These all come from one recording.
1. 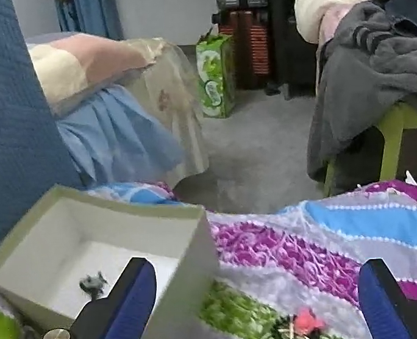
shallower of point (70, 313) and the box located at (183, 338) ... the box located at (183, 338)
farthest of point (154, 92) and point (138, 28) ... point (138, 28)
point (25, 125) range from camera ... 53 cm
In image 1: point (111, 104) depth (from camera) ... 76 cm
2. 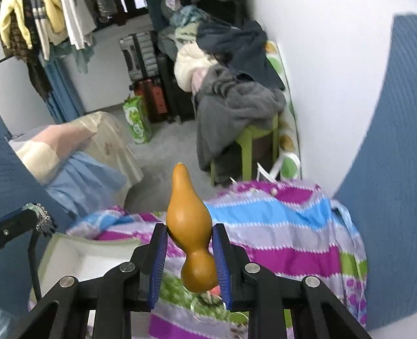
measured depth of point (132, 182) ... 103 cm
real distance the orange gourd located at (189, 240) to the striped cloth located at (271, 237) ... 36 cm
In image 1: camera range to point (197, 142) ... 116 cm
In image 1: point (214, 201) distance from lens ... 127 cm
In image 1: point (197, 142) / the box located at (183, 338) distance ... 82 cm
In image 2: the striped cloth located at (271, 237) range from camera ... 42 cm
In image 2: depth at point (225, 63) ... 95 cm
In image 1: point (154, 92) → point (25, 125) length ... 46 cm
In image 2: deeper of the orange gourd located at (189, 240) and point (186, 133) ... point (186, 133)
